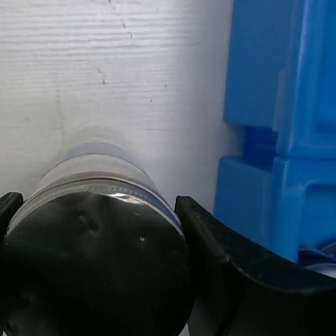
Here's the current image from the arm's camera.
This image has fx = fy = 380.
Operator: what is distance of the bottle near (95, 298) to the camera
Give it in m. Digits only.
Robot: 0.102
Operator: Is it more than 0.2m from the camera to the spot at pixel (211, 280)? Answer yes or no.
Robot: no
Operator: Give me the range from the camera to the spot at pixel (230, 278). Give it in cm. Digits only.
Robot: 8.1
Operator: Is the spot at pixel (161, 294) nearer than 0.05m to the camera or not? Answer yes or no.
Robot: no
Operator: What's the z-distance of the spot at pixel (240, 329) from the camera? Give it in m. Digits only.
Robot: 0.075
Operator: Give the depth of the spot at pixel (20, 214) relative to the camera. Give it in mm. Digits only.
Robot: 100
